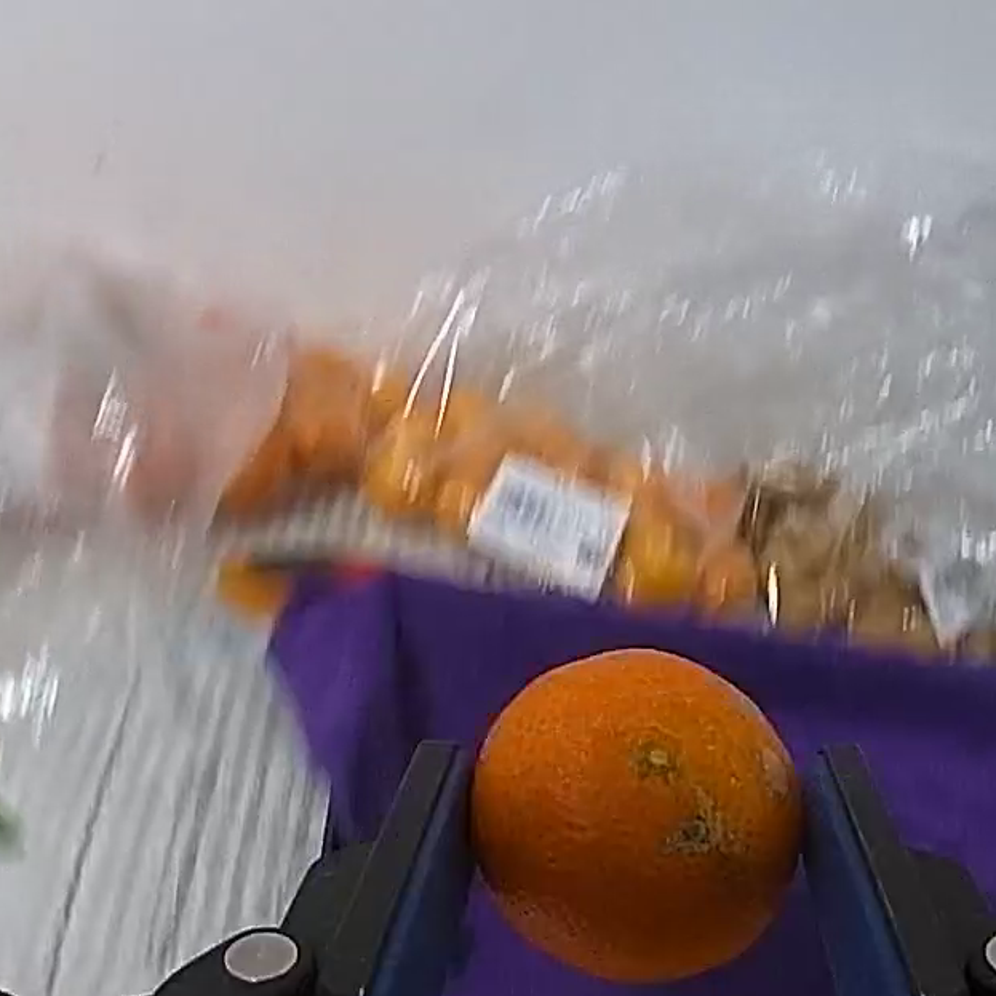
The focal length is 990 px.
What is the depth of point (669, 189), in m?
0.39
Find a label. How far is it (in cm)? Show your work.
Pixel: (542, 523)
Opposite edges: (482, 495), (615, 554)
Size in the image = √((615 − 482)² + (554 − 495)²) = 145 px
Real size ≈ 5.9 cm
Distance from the camera = focal length × real size / size in the image = 990 × 5.9 / 145 = 40.3 cm
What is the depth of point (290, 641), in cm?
30.9
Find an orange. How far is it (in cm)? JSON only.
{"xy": [632, 804], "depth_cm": 10.5}
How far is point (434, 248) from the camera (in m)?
0.44
